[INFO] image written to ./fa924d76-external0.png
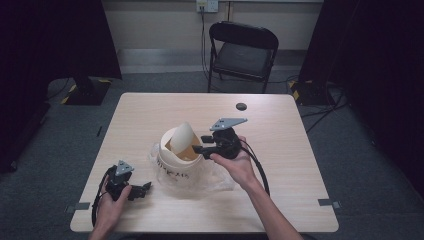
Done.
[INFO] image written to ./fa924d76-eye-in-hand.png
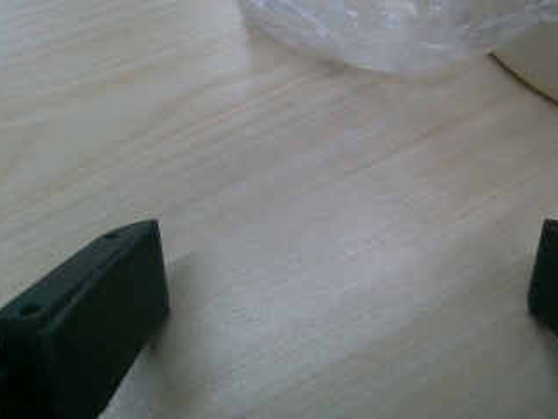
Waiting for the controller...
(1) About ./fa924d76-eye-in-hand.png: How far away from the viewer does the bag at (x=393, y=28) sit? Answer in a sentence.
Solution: The bag at (x=393, y=28) sits about 6.4 inches away.
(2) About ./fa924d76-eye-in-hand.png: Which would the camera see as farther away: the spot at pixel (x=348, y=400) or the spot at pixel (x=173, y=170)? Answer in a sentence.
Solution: The spot at pixel (x=173, y=170) is further away.
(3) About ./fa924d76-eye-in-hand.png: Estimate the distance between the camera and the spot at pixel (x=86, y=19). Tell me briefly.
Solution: Depth: 7.6 inches.
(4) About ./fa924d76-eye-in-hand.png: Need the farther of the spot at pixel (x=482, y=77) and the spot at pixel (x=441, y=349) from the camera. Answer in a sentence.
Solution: My answer is the spot at pixel (x=482, y=77).
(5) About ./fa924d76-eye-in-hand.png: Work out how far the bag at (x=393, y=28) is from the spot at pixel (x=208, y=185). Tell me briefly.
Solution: About 4.2 inches, straight-line.
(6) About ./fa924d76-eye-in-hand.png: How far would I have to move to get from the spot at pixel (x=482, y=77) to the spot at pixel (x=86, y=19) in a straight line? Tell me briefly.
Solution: About 7.5 inches.
